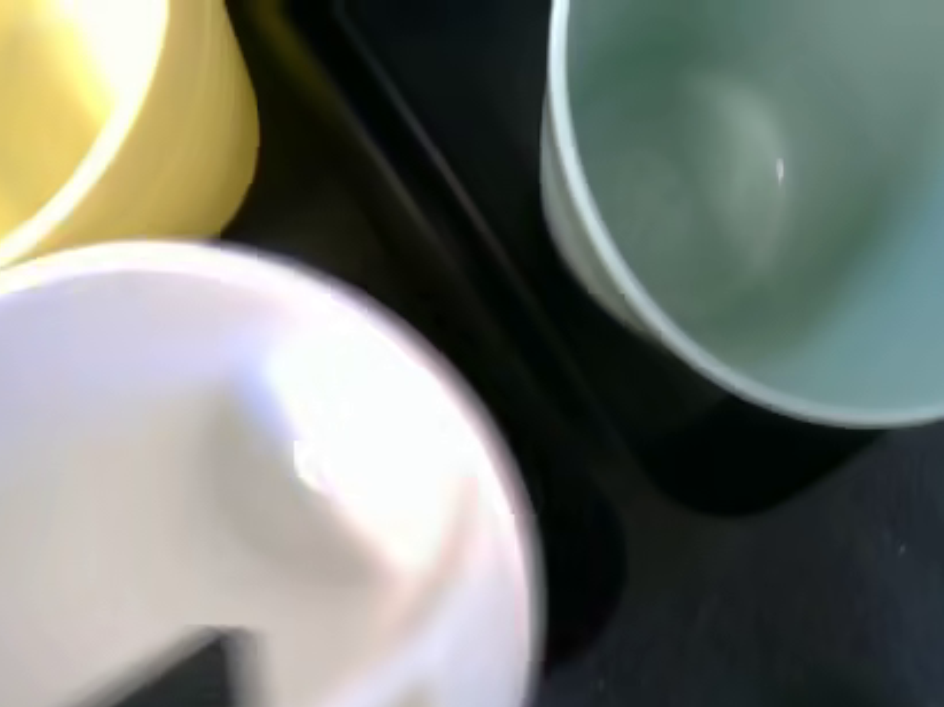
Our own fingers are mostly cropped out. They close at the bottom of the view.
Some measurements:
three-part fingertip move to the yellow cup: Left 3.9 in, then up 2.3 in, then forward 3.4 in
